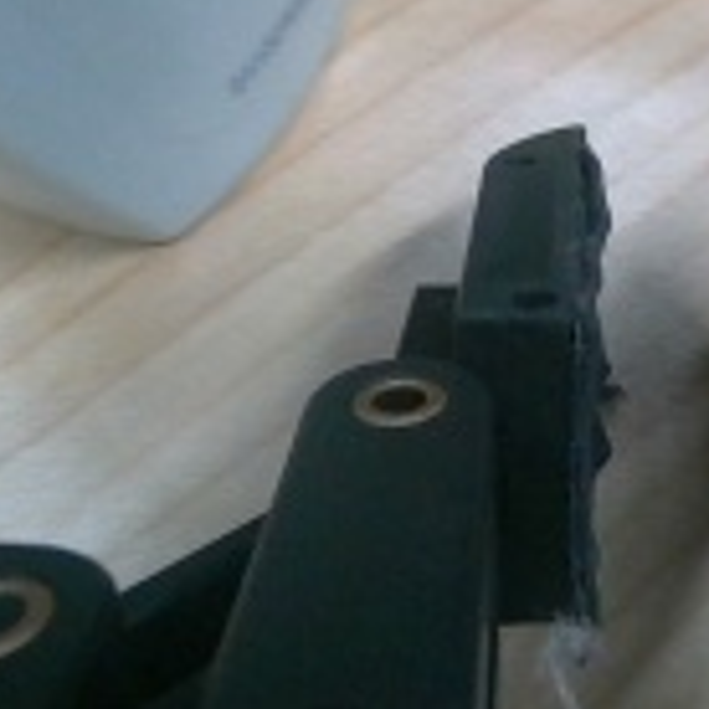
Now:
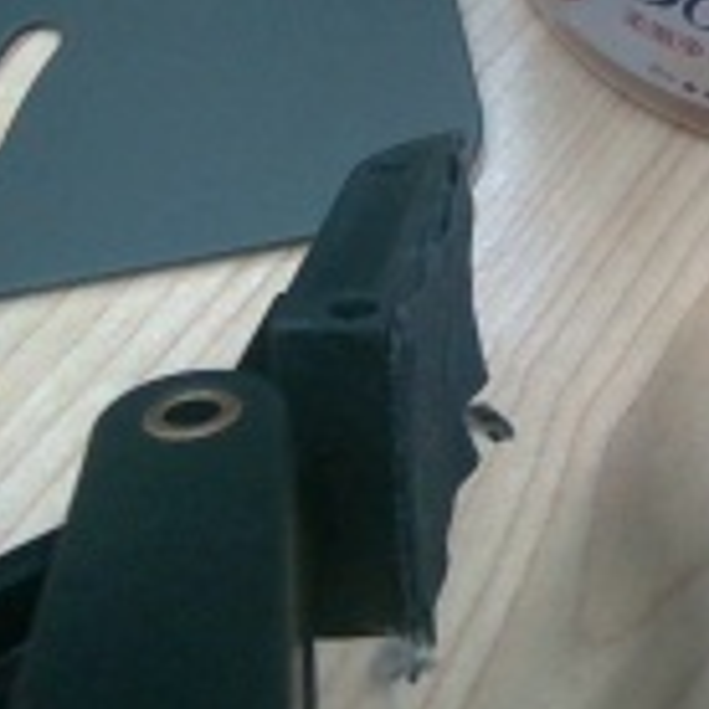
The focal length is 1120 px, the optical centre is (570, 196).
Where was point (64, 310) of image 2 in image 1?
out of view
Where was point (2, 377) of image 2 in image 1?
out of view
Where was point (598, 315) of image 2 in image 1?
out of view
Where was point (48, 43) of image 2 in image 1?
out of view
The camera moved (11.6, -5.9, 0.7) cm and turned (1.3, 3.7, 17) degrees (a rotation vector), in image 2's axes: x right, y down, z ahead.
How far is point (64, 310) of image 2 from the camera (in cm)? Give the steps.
Match in image 1: out of view, so can't triangulate
Estimated depth ≈ 14.4 cm
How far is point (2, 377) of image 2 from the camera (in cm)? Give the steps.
Match in image 1: out of view, so can't triangulate
Estimated depth ≈ 13.8 cm
